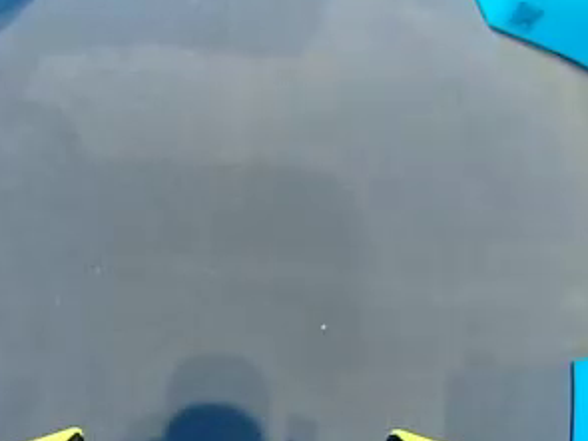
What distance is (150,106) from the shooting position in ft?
1.111

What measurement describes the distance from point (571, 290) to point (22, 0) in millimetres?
677

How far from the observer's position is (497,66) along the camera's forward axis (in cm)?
43.7

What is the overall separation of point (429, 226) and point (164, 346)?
8.89 inches

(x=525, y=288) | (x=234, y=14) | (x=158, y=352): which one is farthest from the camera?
(x=234, y=14)

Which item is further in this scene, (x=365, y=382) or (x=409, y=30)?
(x=409, y=30)

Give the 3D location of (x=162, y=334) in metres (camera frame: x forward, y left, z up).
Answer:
(0.268, 0.089, -0.077)

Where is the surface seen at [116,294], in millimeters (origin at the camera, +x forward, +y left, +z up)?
(273, 125, -50)

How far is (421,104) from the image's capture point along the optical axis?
0.385 meters

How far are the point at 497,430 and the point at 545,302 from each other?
0.123 metres

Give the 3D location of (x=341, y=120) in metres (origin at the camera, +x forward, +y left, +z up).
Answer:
(0.360, -0.043, 0.088)

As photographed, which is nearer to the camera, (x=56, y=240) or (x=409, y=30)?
(x=56, y=240)

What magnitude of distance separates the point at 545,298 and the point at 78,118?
442 millimetres

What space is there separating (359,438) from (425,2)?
48.6 cm

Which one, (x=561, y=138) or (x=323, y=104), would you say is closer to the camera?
(x=323, y=104)

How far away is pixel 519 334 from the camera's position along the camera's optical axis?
31.1 cm

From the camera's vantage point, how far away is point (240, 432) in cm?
25.1

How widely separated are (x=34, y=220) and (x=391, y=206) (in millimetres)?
285

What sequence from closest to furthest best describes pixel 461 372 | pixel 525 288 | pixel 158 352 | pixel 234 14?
pixel 158 352, pixel 461 372, pixel 525 288, pixel 234 14

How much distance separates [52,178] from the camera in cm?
30.0

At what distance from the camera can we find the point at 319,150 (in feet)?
1.129

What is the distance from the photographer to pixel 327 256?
30.9 centimetres

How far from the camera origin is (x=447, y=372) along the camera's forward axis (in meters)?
0.289
